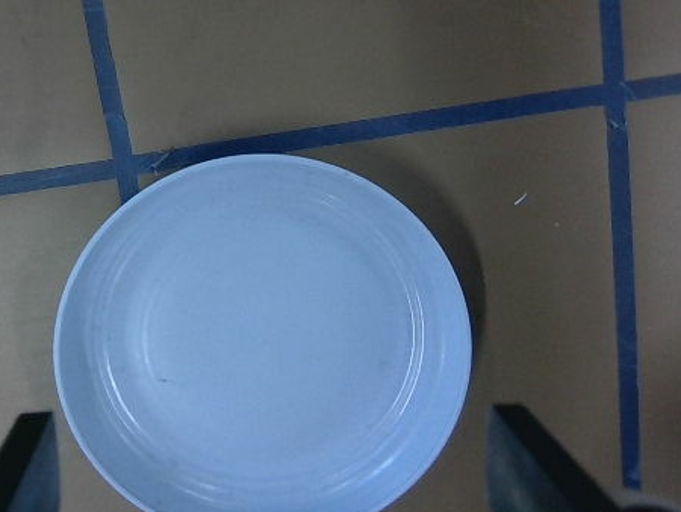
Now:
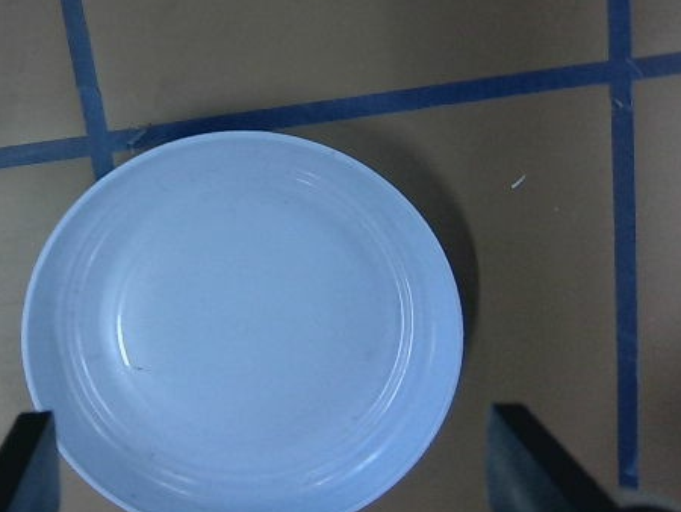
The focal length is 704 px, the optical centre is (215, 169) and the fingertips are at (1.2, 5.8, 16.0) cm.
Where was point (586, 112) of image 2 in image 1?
[583, 132]
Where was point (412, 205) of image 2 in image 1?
[421, 222]
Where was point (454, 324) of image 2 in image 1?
[463, 335]
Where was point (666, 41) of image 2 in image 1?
[657, 65]
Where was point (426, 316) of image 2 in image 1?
[436, 328]
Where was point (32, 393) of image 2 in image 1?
[64, 405]
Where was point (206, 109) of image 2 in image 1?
[226, 133]
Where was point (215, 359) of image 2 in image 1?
[236, 371]
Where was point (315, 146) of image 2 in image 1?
[329, 167]
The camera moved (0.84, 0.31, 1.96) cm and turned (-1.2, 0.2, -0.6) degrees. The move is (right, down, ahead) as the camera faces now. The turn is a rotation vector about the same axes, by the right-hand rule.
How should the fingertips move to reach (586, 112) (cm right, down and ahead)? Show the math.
Match in image 1: (583, 132)
Lens distortion: small
Without the rotation = (583, 132) rotated by (1.2, -0.2, 0.6) degrees = (581, 121)
Shift in y = 121 − 112 = 9 px, too small to triangulate
Depth by eye ≈ 31.9 cm
Right of the camera = (x − centre x) × depth ÷ focal length = (586 − 215) × 31.9 ÷ 704 = 16.8 cm
Down from the camera = (y − centre y) × depth ÷ focal length = (112 − 169) × 31.9 ÷ 704 = -2.6 cm
Offset = (right, down, depth) − fingertips = (16.8, -2.6, 31.9) − (1.2, 5.8, 16.0) = (15.6, -8.4, 15.9) cm
Between the fingers? no
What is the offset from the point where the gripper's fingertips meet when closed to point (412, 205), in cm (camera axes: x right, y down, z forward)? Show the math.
Match in image 1: (421, 222)
Lens distortion: small
Without the rotation = (421, 222) rotated by (1.2, -0.2, 0.6) degrees = (418, 209)
Shift in x = 418 − 412 = 6 px, too small to triangulate
Depth by eye ≈ 30.4 cm
Right of the camera = (x − centre x) × depth ÷ focal length = (412 − 215) × 30.4 ÷ 704 = 8.5 cm
Down from the camera = (y − centre y) × depth ÷ focal length = (205 − 169) × 30.4 ÷ 704 = 1.6 cm
Offset = (right, down, depth) − fingertips = (8.5, 1.6, 30.4) − (1.2, 5.8, 16.0) = (7.3, -4.2, 14.4) cm
Between the fingers? no
